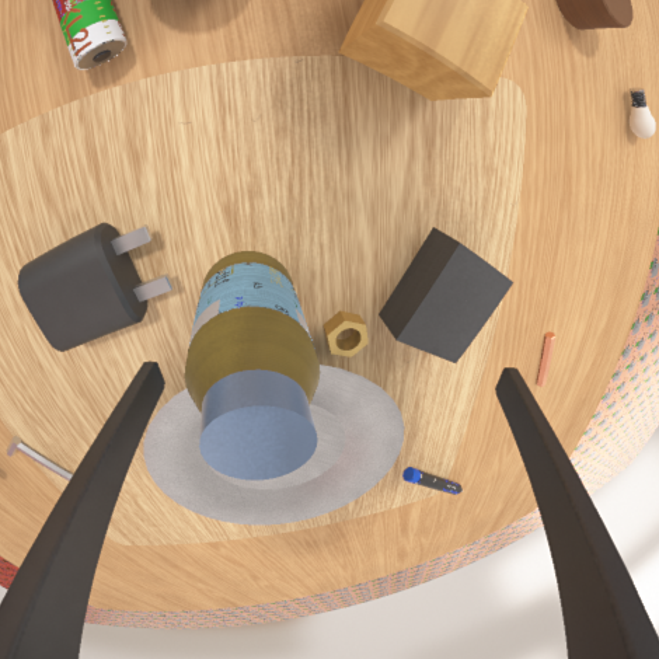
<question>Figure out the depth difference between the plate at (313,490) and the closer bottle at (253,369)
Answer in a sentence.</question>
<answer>My estimate is 15.1 centimeters.</answer>
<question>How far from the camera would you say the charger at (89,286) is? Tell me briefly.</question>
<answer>10.7 centimeters, roughly.</answer>
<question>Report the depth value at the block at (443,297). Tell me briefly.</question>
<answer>14.8 centimeters, roughly.</answer>
